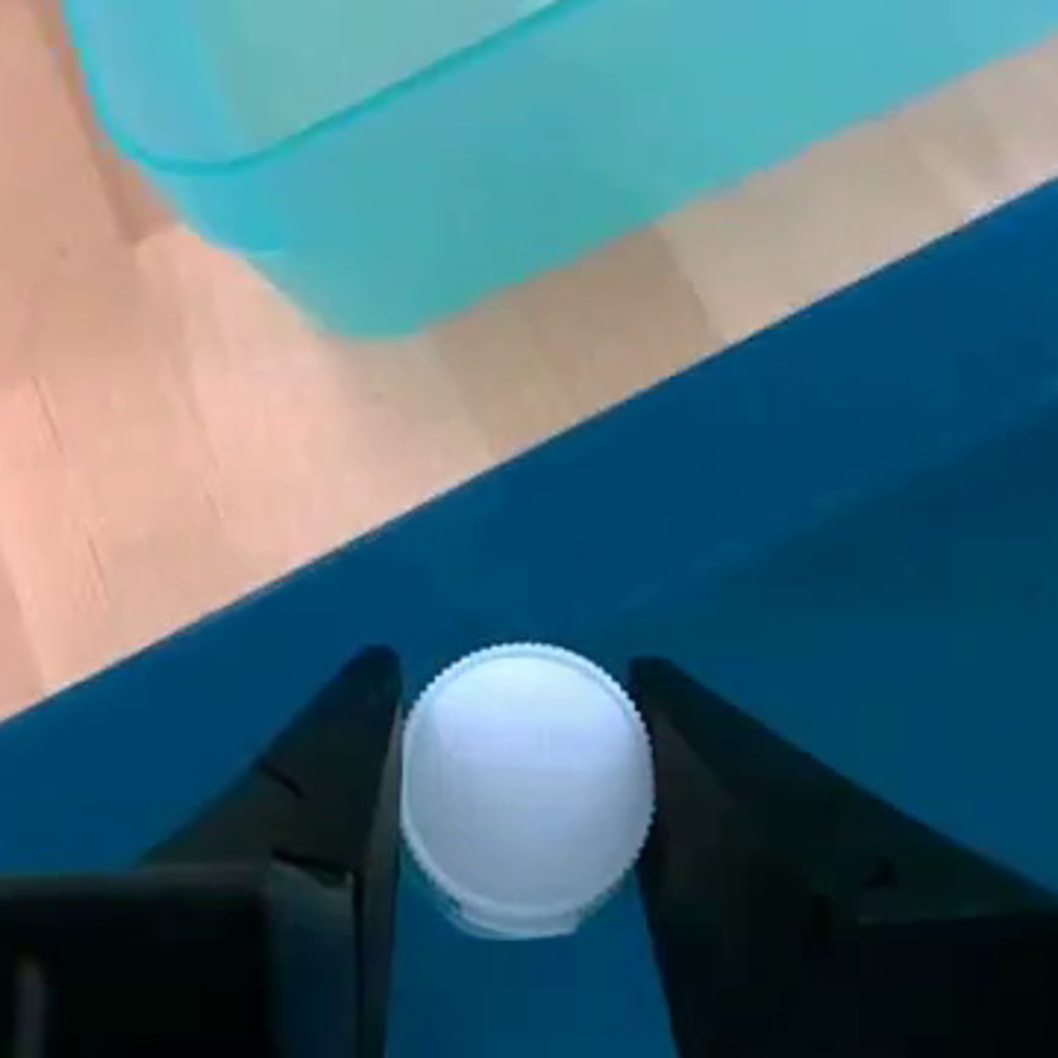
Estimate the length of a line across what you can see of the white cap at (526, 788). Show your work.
Actual size: about 2.4 cm
Opposite edges: (526, 645), (526, 936)
Size in pixels = 936 - 645 = 291 px
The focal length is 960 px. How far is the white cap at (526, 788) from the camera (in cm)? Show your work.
Distance from the camera = focal length * actual size / size in pixels = 960 * 2.4 / 291 = 7.9 cm
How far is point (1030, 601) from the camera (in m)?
0.148
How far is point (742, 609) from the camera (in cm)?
15.6
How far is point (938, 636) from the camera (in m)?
0.150
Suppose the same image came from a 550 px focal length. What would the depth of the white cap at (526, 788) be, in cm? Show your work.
Distance from the camera = focal length * actual size / size in pixels = 550 * 2.4 / 291 = 4.5 cm
